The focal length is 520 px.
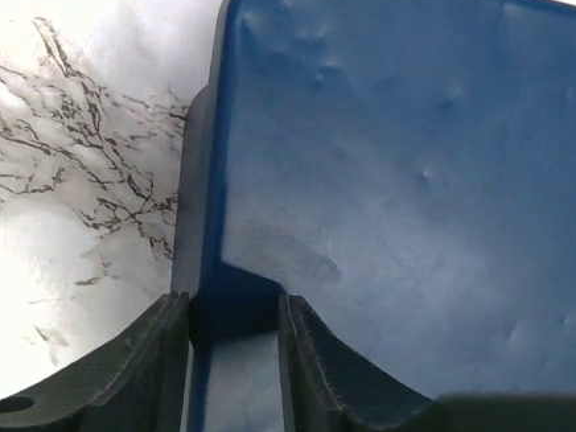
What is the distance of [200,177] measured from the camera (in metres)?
0.146

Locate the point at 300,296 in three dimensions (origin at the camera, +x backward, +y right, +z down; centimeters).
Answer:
(-14.2, 0.3, 2.2)

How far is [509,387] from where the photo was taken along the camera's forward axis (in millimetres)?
183

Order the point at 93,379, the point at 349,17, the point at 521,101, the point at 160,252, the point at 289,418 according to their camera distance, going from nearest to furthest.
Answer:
the point at 93,379, the point at 289,418, the point at 349,17, the point at 521,101, the point at 160,252

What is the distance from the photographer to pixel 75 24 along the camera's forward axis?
17.6cm

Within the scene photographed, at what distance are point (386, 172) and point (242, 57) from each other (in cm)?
5.3

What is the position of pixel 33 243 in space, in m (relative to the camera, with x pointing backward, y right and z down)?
(-0.186, -0.094, 0.010)

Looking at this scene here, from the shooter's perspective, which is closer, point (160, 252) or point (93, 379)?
point (93, 379)

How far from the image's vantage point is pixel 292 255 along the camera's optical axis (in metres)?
0.148

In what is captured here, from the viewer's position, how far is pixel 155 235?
7.89 inches

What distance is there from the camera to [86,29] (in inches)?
6.99

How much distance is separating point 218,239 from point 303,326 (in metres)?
0.040

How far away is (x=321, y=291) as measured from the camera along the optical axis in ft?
0.503

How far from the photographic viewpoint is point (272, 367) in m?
0.151

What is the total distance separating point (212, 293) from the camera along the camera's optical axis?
0.143 metres

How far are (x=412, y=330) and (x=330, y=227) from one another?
0.149ft

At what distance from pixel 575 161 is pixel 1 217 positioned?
0.648ft

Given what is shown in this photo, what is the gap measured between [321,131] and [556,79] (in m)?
0.079

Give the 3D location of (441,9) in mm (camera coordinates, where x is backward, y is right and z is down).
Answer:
(-150, 43, -58)

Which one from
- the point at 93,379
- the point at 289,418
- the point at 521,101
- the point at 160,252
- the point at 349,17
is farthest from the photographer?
the point at 160,252

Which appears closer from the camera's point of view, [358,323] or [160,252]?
[358,323]

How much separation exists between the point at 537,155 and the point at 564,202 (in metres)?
0.020
